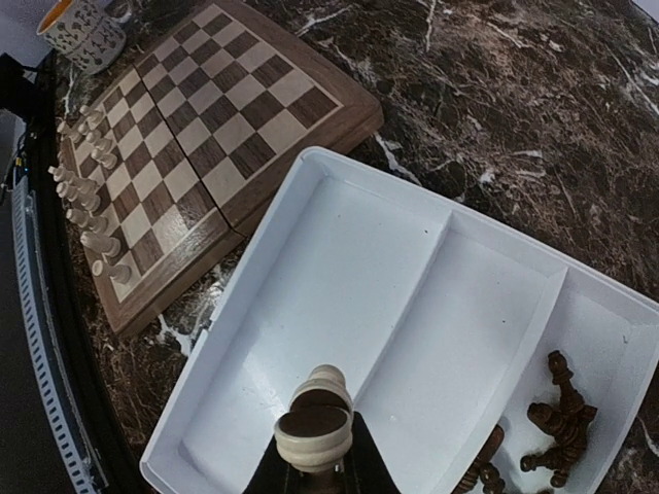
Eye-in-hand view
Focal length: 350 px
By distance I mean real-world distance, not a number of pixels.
* **direct distance point (590, 244)–point (527, 383):** 11 cm
* **estimated depth of point (590, 244):** 20 cm
* **farther from lens, point (385, 235) or point (54, 297):** Point (54, 297)
* **relative depth point (145, 244) wrt point (187, 395):** 5 cm
* **point (527, 383) depth estimate:** 19 cm
* **point (619, 358) distance from lens:** 17 cm
